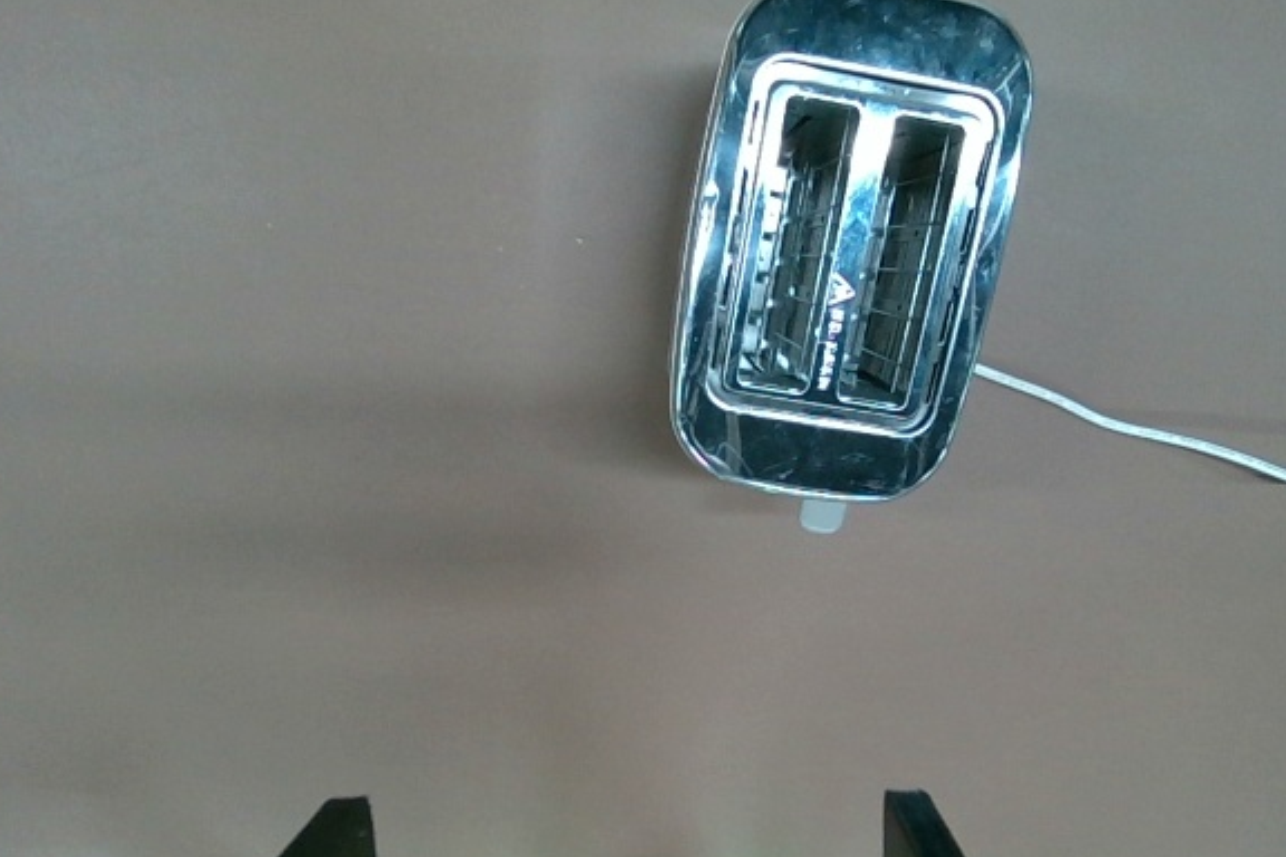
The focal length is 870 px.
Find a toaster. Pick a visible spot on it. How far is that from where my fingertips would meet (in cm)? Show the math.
Where the fingertips would meet: at (629, 809), depth ≈ 16.4 cm
Toaster: at (849, 233), depth ≈ 41.7 cm
Forward = object depth − fingertip depth = 41.7 − 16.4 = 25.3 cm
Right of the fingertips ≈ 9.0 cm
Down from the fingertips ≈ -18.6 cm
Straight-line distance = √(forward² + right² + down²) = √(25.3² + 9.0² + (-18.6)²) = 32.7 cm
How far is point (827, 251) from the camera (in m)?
0.428
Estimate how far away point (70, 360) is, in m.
0.594
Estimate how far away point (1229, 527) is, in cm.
65.7
